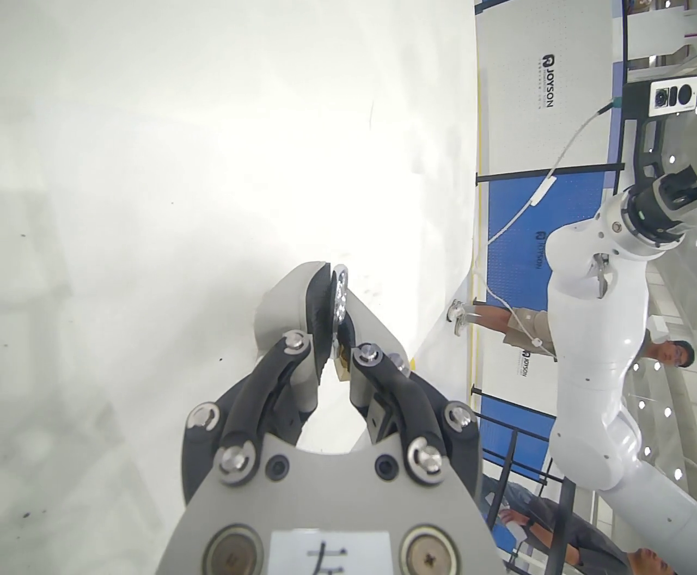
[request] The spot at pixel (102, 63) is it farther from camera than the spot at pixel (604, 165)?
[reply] No.
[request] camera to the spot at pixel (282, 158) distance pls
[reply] 5.9 inches.
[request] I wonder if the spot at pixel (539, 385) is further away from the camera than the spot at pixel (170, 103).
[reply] Yes.
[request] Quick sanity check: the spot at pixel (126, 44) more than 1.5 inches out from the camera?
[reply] Yes.
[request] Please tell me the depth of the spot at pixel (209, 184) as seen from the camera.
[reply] It's about 4.8 inches away.
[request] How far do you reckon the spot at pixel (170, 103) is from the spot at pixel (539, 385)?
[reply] Around 209.6 inches, point to point.
